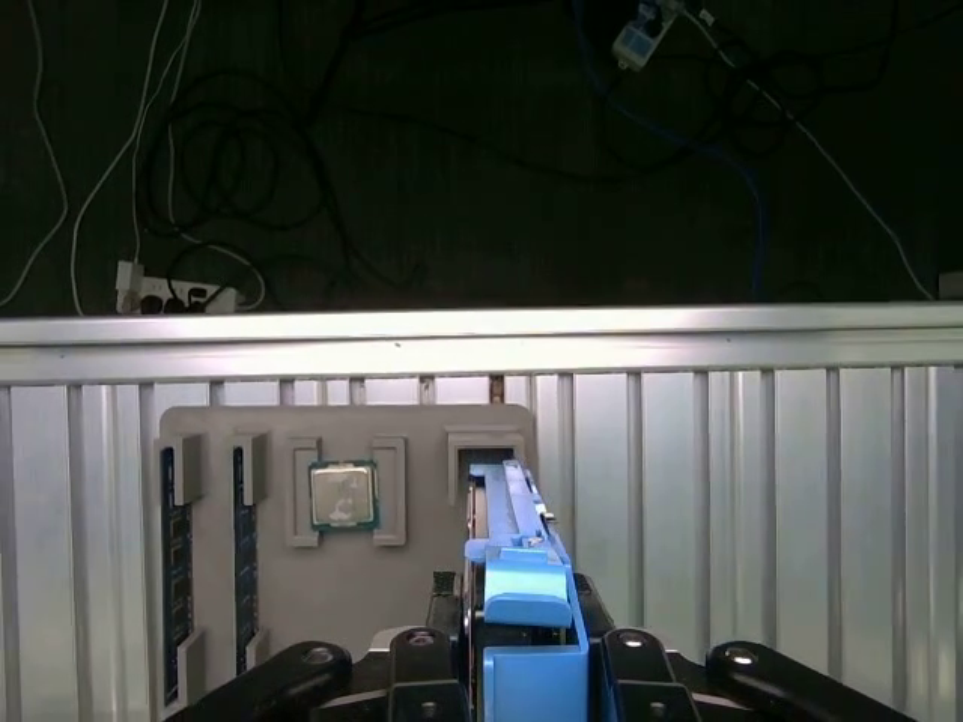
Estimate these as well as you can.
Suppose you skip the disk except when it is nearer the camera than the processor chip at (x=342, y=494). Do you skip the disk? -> No.
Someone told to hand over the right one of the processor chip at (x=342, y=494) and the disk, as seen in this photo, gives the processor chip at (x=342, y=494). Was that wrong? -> Yes.
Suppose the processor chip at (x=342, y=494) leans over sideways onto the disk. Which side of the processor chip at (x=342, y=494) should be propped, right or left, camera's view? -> Right.
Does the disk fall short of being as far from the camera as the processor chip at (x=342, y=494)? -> Yes.
